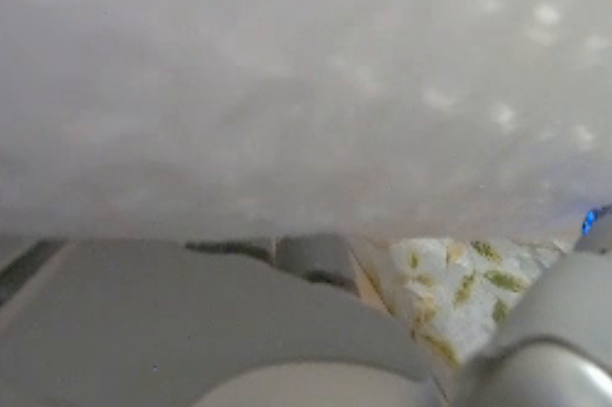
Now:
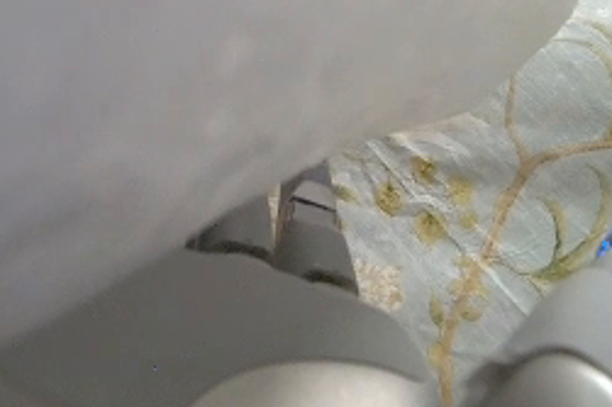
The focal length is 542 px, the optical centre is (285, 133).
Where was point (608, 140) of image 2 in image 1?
out of view
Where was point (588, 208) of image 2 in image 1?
out of view
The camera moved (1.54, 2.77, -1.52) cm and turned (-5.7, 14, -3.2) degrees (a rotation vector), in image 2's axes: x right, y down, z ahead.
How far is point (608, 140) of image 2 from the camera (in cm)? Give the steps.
Same point in image 1: out of view, so can't triangulate
Estimated depth ≈ 50.3 cm
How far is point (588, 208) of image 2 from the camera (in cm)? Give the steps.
Same point in image 1: out of view, so can't triangulate
Estimated depth ≈ 49.6 cm
